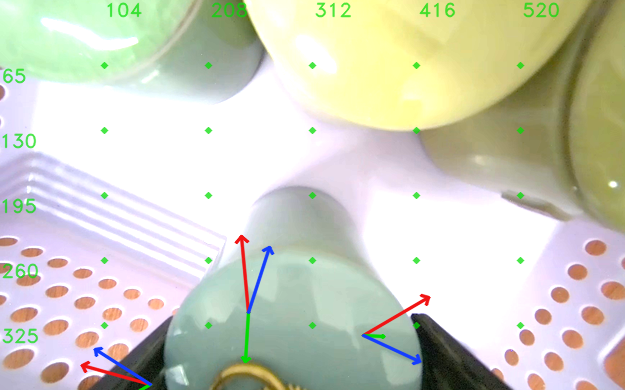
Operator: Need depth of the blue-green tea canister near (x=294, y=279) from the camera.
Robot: Seen from the camera, the blue-green tea canister near (x=294, y=279) lies at a depth of 6.5 centimeters.
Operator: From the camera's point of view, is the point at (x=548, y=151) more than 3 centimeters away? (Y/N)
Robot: Y
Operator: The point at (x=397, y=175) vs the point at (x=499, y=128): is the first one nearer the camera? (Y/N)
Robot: N
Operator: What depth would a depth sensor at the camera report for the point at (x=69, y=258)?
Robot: The camera sees the point at (x=69, y=258) at a depth of 13.4 centimeters.
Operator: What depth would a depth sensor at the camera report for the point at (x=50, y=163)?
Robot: Looking through the camera, the point at (x=50, y=163) is about 13.9 centimeters away.
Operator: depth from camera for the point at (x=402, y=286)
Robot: The image puts the point at (x=402, y=286) at a depth of 16.5 centimeters.
